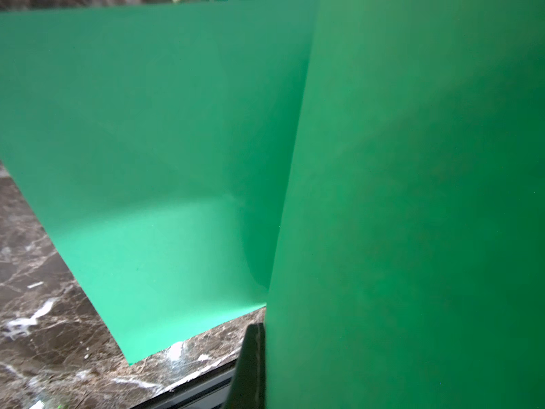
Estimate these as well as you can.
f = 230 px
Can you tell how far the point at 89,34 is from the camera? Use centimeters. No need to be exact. 9 centimetres
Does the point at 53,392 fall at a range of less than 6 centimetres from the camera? nope
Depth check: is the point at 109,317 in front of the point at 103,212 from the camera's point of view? nope
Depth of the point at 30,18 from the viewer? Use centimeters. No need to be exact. 8 centimetres
